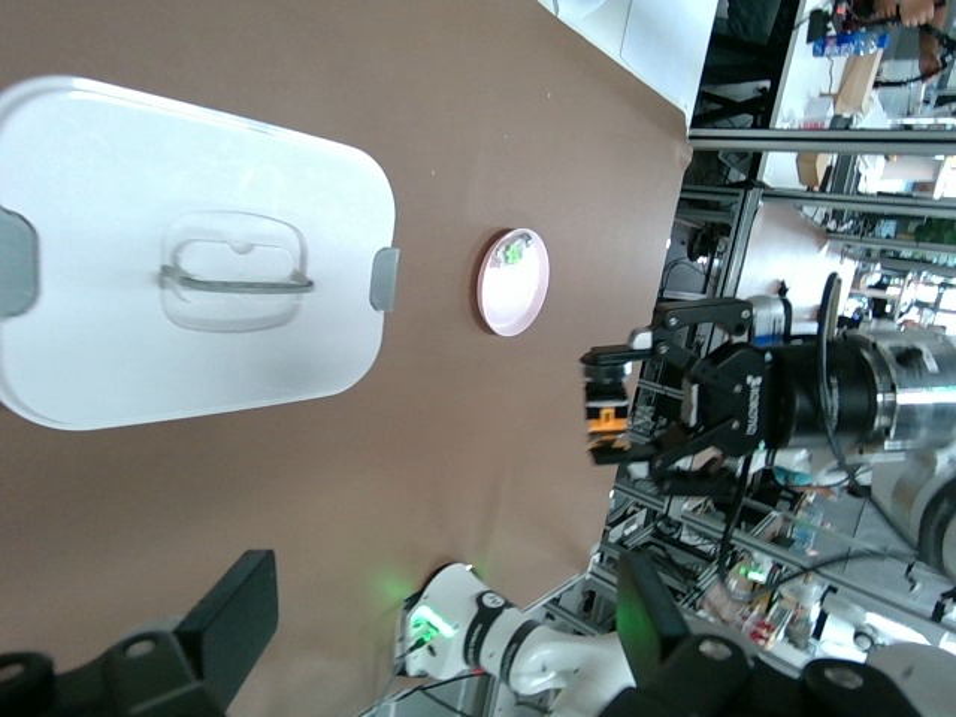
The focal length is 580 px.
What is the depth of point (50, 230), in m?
0.367
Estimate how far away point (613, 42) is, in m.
1.058
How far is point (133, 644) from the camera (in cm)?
10.5
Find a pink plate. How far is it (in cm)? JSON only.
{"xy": [513, 280], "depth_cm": 99.1}
